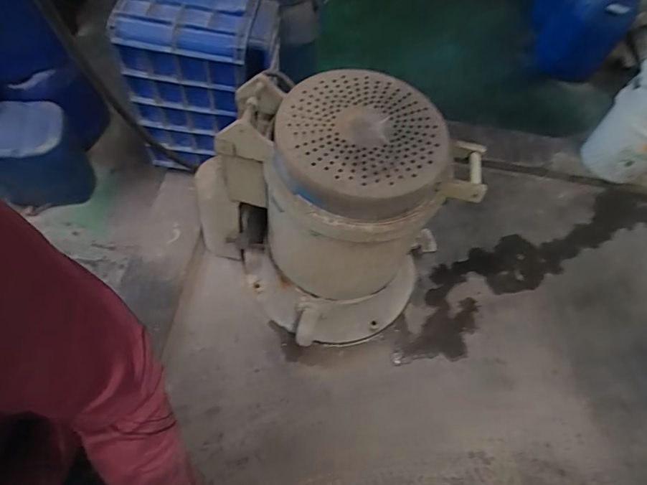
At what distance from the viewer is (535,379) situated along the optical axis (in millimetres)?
1397

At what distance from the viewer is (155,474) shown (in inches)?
14.55

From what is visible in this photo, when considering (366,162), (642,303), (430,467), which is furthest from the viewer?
(642,303)

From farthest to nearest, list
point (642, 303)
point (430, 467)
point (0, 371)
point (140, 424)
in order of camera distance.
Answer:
point (642, 303), point (430, 467), point (140, 424), point (0, 371)

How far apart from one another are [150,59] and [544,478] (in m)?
1.707

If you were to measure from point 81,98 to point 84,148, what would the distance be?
0.204 metres

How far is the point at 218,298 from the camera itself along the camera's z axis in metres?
1.426

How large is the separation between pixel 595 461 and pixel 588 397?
197mm

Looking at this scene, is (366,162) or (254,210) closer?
(366,162)

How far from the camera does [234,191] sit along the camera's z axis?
1.220m

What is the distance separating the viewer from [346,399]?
1.305m

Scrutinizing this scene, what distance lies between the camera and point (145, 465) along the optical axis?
36.4 centimetres

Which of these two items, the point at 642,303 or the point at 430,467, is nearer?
the point at 430,467

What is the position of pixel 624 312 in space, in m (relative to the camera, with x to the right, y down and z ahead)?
(1.139, 0.265, 1.546)

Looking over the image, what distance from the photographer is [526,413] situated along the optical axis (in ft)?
4.384

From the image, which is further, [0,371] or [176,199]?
[176,199]

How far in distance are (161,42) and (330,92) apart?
518mm

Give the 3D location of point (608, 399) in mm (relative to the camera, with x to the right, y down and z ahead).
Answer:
(963, 532, 1379)

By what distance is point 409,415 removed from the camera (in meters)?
1.297

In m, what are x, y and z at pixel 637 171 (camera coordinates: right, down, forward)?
(1.297, -0.295, 1.688)

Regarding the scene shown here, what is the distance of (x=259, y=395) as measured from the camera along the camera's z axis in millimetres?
1300

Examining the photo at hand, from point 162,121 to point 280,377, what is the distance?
37.13 inches

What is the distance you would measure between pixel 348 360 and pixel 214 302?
50.2cm
